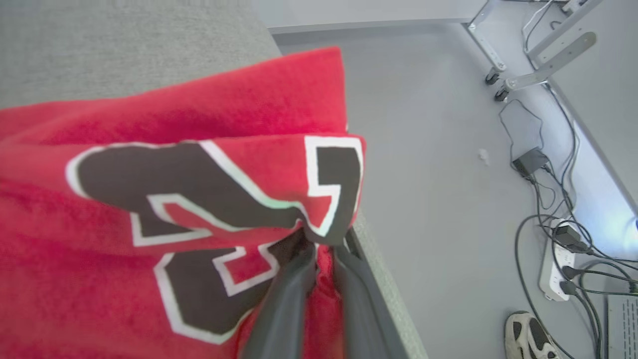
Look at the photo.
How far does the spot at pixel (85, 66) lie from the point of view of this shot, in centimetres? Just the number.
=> 16.7
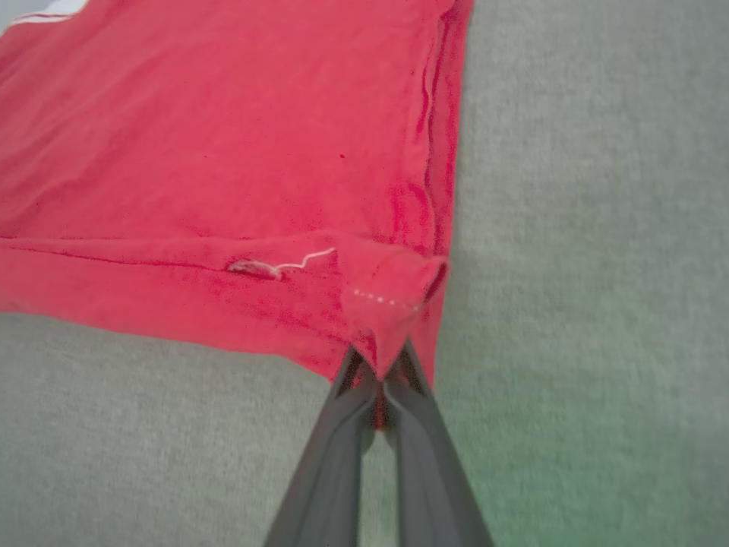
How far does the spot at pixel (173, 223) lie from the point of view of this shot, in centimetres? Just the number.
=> 17.7
